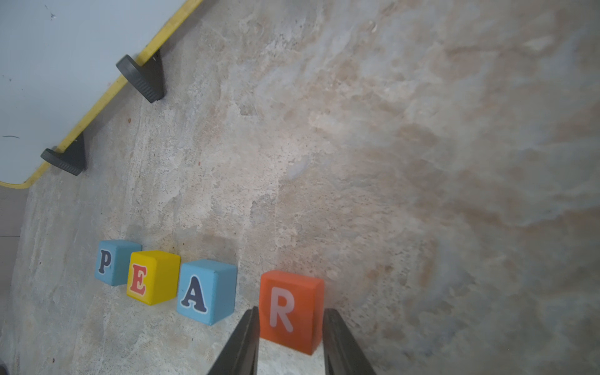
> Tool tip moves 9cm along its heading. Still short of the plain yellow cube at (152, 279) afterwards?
no
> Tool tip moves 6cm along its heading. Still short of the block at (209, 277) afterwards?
no
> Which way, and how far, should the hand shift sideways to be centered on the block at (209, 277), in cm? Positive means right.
-4.8
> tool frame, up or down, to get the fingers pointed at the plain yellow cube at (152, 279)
down
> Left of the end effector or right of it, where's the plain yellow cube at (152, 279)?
left
